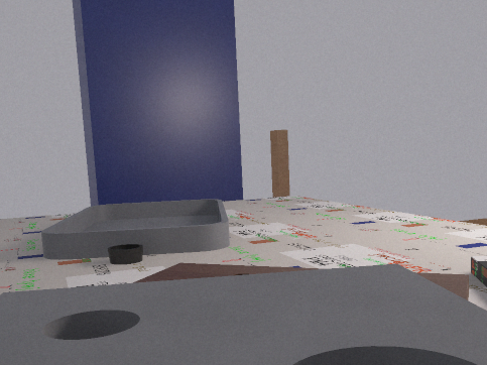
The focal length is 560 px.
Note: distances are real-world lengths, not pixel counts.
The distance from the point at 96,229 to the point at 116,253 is 249 mm.
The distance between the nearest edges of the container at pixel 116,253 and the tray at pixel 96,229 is 11 mm.
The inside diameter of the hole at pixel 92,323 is 20 mm.
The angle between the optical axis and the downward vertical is 86°.
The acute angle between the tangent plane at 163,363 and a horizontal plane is 0°.
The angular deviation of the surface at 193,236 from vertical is 0°.
